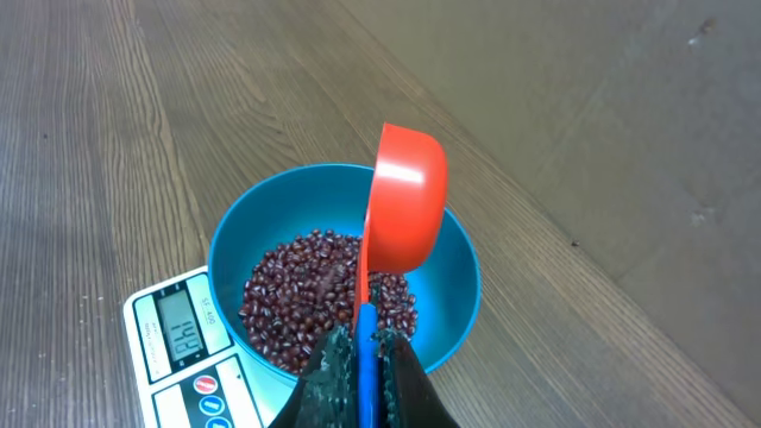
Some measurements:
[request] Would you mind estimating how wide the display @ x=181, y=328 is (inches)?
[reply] 0.9 in
